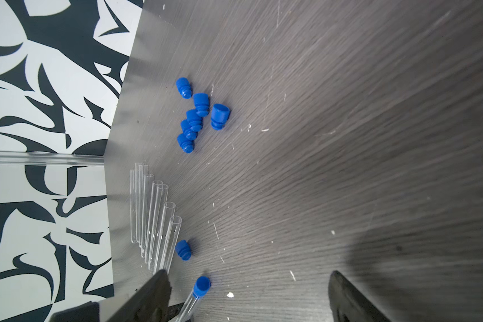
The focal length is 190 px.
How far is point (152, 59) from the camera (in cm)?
35.2
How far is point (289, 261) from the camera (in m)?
0.133
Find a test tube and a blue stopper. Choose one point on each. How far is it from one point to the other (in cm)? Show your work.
Test tube: at (202, 284), depth ≈ 20.4 cm
Blue stopper: at (219, 111), depth ≈ 17.0 cm
Offset across the image ≈ 16.5 cm
Depth offset = 20.4 - 17.0 = 3.4 cm
Straight-line distance = sqrt(offset across the image^2 + depth offset^2) = sqrt(16.5^2 + 3.4^2) = 16.8 cm
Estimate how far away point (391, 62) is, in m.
0.090
